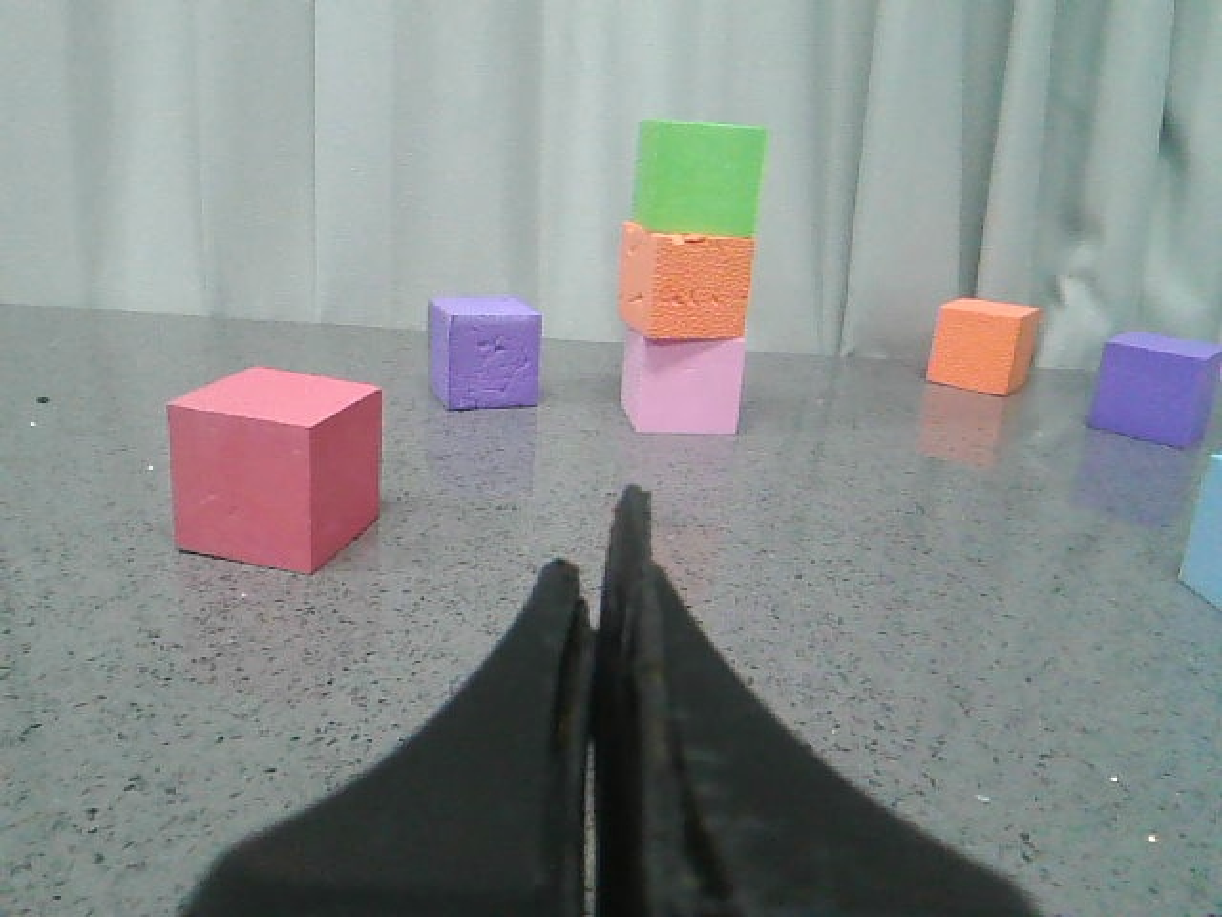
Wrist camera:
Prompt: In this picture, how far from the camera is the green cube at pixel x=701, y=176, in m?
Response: 0.518 m

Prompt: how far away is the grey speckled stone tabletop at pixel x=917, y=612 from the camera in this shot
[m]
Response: 0.366 m

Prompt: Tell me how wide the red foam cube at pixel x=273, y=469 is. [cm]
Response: 8.1 cm

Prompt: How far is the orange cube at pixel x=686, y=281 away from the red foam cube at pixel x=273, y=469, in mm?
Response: 261 mm

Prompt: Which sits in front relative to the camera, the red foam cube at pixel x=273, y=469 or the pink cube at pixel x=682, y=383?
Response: The red foam cube

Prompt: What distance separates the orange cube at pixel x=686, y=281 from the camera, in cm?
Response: 52.8 cm

